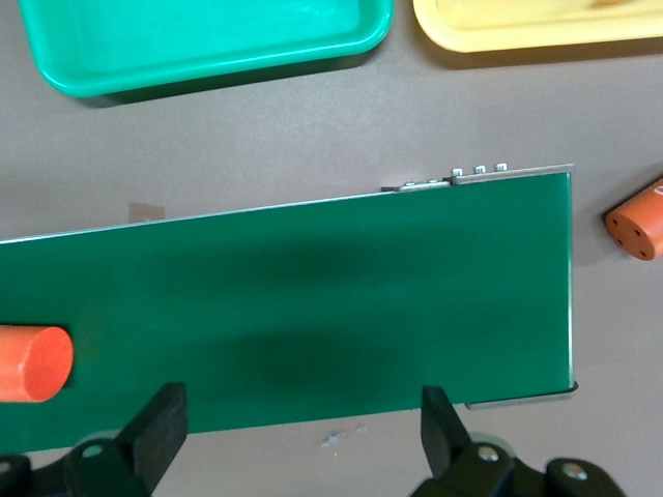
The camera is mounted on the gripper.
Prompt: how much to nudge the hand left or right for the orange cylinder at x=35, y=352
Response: Left: 17.0 cm.

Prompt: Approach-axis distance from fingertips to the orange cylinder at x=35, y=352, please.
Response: Roughly 7.8 cm.

